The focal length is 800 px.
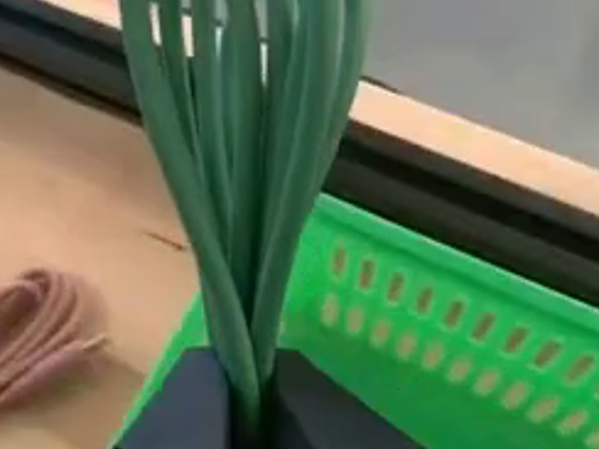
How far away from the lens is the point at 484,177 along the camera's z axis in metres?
0.235

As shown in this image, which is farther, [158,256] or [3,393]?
[158,256]

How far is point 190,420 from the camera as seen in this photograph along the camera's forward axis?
3.14 inches

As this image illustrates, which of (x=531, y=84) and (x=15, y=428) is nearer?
(x=15, y=428)

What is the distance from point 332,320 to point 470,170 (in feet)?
0.201

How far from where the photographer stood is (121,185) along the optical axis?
0.251 meters

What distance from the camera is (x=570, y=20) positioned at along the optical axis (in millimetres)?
1154

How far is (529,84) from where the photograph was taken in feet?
3.639

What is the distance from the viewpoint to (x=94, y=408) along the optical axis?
223 mm

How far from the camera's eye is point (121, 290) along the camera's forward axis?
0.237 meters

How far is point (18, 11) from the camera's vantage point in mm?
266

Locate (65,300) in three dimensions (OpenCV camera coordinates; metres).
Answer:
(-0.069, 0.022, 0.225)

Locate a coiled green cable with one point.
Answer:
(241, 94)

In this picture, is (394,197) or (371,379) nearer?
(371,379)

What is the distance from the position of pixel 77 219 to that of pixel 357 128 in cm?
9.1

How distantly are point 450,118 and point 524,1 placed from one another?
3.263 ft

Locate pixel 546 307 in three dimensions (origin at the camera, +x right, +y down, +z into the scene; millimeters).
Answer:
(50, 17, 173)

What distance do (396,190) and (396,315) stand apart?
55 millimetres
